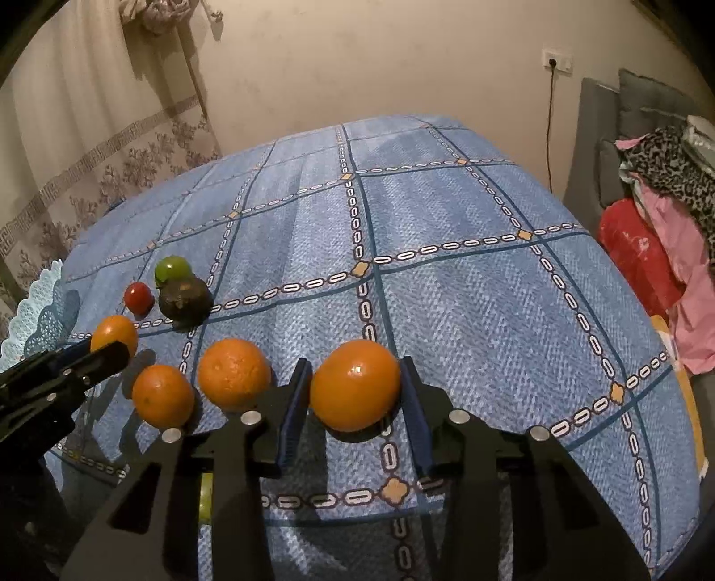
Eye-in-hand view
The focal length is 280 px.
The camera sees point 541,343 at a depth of 118 millimeters.
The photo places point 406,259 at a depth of 175 millimeters.
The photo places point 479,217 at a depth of 193 millimeters.
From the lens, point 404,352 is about 134 millimeters away.
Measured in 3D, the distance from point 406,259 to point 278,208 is 151 millimeters.
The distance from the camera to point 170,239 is 270 millimeters.
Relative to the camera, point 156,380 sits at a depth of 114 millimeters.
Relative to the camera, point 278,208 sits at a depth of 258 millimeters.
